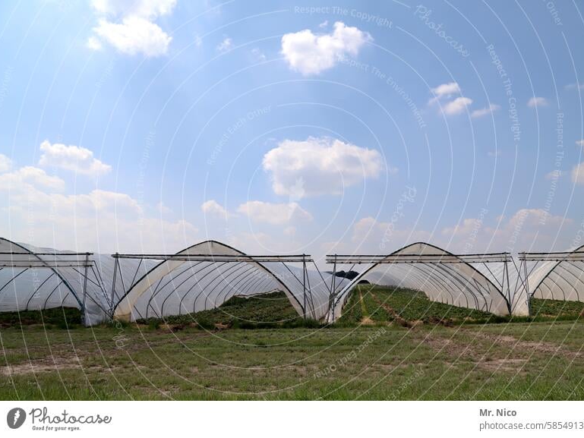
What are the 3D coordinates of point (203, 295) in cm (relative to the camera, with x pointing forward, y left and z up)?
(2833, 570, -493)

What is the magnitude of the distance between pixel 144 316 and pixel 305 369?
557 inches

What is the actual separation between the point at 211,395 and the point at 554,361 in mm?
8404

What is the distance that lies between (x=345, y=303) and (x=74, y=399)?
101ft

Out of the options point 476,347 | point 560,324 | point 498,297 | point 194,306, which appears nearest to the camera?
point 476,347

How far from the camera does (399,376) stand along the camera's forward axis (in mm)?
9419

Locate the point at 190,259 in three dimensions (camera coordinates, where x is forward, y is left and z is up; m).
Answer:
(20.41, 4.67, -1.90)

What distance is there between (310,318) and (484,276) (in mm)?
8950

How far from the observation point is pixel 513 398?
709 cm

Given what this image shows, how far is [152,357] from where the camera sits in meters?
12.1

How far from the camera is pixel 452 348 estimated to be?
1338cm

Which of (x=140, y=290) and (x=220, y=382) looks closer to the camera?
(x=220, y=382)

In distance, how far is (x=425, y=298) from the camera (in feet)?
152

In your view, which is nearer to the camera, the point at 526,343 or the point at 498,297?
the point at 526,343

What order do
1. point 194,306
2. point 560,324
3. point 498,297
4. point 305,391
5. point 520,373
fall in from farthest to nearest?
point 194,306 > point 498,297 > point 560,324 > point 520,373 > point 305,391

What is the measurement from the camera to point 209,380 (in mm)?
9192

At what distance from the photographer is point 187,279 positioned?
25609 millimetres

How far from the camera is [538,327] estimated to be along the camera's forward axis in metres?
17.9

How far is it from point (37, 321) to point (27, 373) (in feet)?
42.7

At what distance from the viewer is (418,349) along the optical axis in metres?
13.1

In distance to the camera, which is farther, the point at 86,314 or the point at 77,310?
the point at 77,310

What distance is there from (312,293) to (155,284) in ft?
27.1

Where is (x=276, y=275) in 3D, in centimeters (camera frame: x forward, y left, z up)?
(2129, 73, -276)
